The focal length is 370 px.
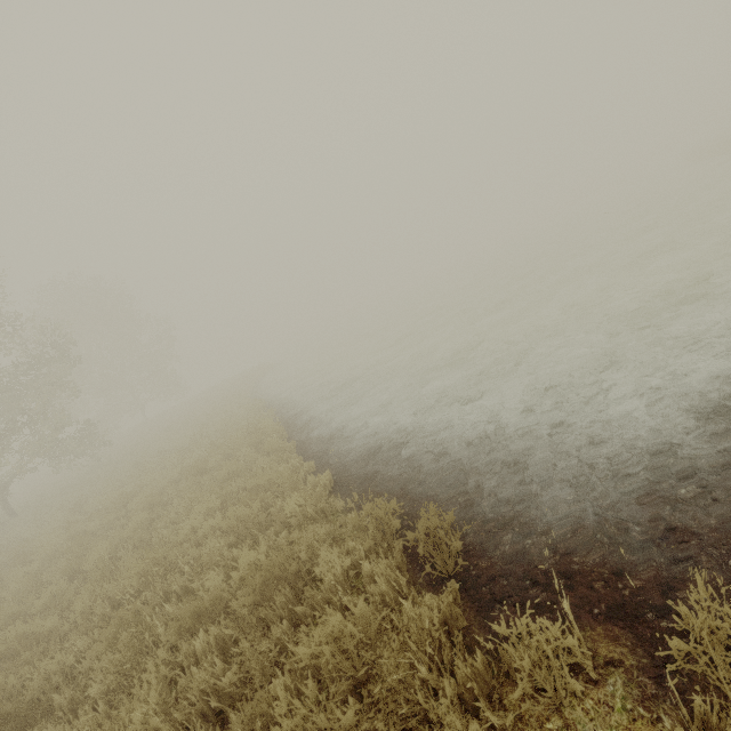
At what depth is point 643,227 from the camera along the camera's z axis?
18297 millimetres

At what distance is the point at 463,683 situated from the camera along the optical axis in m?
2.45

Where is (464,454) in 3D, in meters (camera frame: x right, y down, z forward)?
(1.55, 1.39, 5.72)

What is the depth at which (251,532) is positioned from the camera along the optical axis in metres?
5.86

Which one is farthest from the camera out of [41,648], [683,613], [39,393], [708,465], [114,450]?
[114,450]

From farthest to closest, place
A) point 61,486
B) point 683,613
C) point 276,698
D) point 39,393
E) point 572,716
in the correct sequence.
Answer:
1. point 61,486
2. point 39,393
3. point 276,698
4. point 572,716
5. point 683,613

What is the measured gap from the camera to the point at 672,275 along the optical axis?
31.7ft

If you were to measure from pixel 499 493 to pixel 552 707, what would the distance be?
90.1 inches

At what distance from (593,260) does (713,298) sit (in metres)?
10.5

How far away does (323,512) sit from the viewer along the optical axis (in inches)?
222

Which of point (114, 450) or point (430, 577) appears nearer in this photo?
point (430, 577)

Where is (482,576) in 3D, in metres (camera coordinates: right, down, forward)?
(1.12, 2.01, 3.49)

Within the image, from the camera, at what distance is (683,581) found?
2.68 metres

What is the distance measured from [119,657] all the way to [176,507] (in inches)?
197

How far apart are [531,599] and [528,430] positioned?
290cm

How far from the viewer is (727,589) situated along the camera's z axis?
8.25 feet

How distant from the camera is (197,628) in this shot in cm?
417

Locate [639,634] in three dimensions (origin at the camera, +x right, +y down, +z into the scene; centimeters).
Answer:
(187, 184, 250)

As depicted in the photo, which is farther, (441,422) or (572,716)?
(441,422)

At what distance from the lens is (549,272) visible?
1870 cm

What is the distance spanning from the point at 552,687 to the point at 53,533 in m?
13.6

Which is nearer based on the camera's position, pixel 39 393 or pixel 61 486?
pixel 39 393

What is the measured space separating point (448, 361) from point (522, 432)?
578 cm
